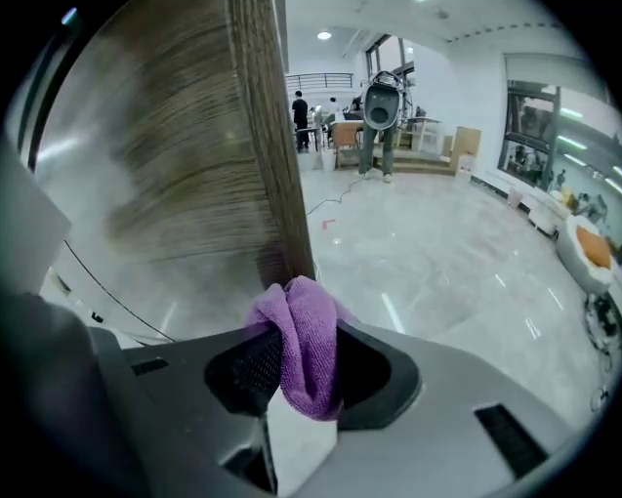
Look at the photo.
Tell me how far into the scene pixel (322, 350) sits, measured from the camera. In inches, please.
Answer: The estimated depth of pixel (322, 350) from the camera is 3.2 inches.
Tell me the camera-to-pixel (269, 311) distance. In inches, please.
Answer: The range from the camera to pixel (269, 311) is 3.7 inches.
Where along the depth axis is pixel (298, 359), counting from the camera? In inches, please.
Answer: From the viewpoint of this photo, pixel (298, 359) is 3.4 inches away.
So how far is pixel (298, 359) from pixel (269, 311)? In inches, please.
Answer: From pixel (298, 359) to pixel (269, 311) it is 1.5 inches.
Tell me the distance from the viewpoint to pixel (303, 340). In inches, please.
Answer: The distance between the lens and pixel (303, 340) is 3.4 inches.
